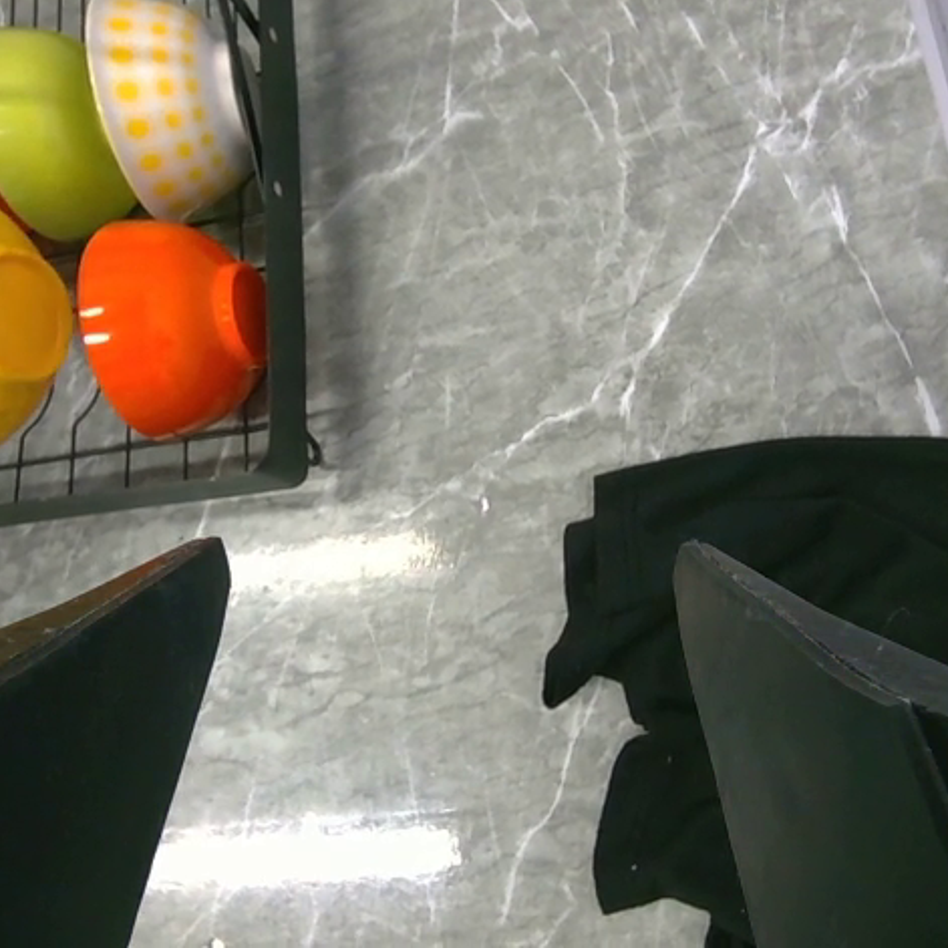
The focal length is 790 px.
For alignment with the dish rack located at column 71, row 463, the direction of travel is left.
Taken left-right from the claw, the lime green bowl located at column 27, row 91 is located 22 cm left.
Along where the gripper points, the separation between its tips and the cream patterned bowl located at column 158, row 63 is 30 cm.
With respect to the fingers, the red-orange bowl located at column 170, row 304 is located on the left.
The off-center distance of the black cloth located at column 938, row 544 from the gripper centerline is 21 cm right.
